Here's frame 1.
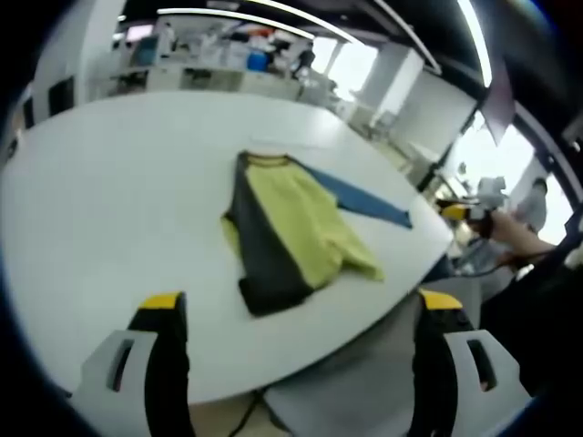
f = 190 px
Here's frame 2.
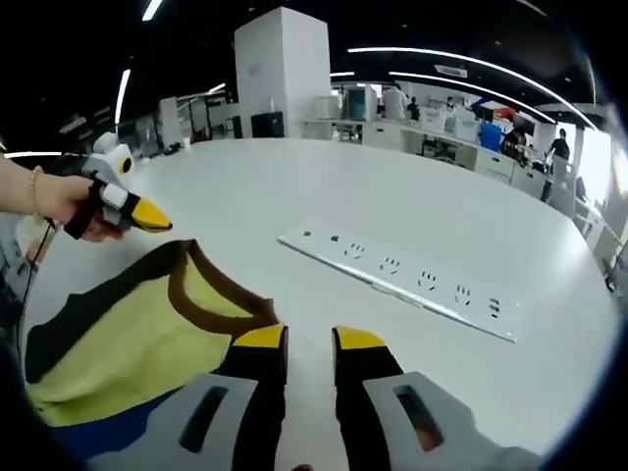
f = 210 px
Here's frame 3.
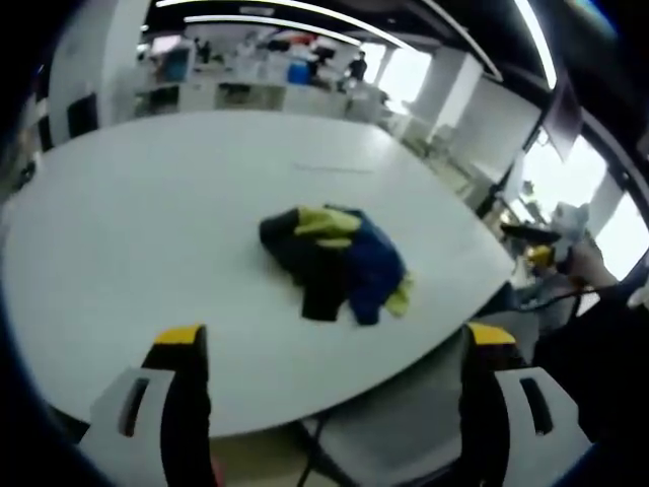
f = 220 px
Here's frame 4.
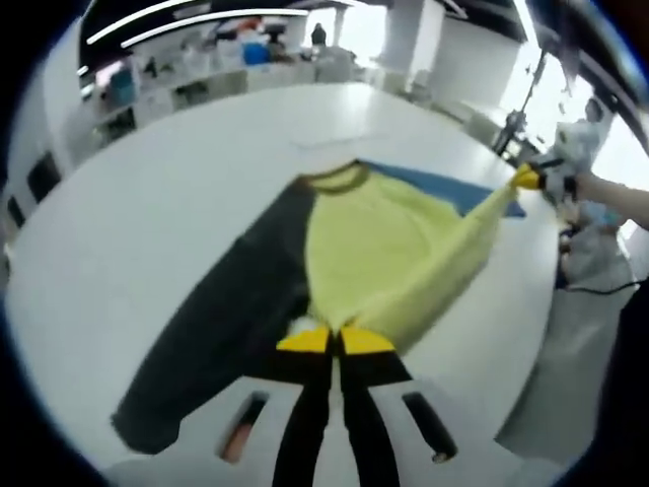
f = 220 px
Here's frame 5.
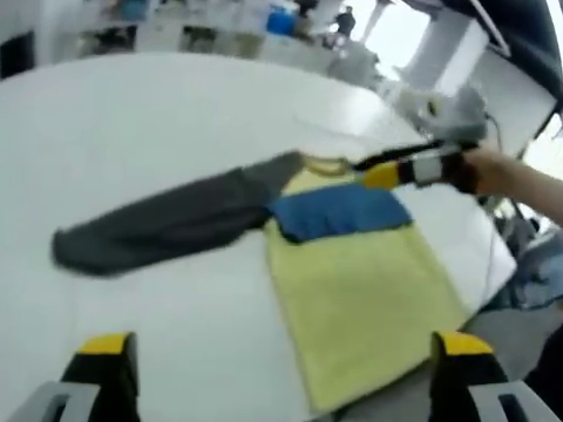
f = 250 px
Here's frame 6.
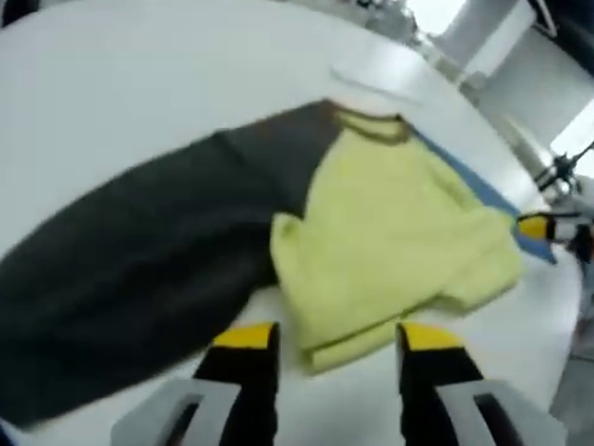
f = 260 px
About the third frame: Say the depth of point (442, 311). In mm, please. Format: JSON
{"answer_mm": 401}

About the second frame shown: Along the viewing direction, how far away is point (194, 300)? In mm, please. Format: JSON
{"answer_mm": 166}

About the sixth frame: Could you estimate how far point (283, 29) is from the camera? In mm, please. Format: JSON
{"answer_mm": 421}

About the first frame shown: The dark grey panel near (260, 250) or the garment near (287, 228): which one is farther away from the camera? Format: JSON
{"answer": "garment"}

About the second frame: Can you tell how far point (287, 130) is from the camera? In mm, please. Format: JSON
{"answer_mm": 2409}

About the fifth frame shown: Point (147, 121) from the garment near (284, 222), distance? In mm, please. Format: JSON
{"answer_mm": 366}

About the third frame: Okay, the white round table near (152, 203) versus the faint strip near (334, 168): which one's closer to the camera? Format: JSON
{"answer": "white round table"}

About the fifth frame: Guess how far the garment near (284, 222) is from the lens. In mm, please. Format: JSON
{"answer_mm": 369}

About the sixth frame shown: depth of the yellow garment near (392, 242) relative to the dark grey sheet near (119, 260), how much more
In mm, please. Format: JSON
{"answer_mm": 75}

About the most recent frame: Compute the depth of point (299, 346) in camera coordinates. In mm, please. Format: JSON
{"answer_mm": 129}

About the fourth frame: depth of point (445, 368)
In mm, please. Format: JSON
{"answer_mm": 184}

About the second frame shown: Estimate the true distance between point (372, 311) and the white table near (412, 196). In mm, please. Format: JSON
{"answer_mm": 260}

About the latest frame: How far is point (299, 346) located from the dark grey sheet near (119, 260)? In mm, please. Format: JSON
{"answer_mm": 111}

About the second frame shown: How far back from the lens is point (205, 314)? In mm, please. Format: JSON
{"answer_mm": 154}

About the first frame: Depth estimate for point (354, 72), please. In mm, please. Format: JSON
{"answer_mm": 4002}

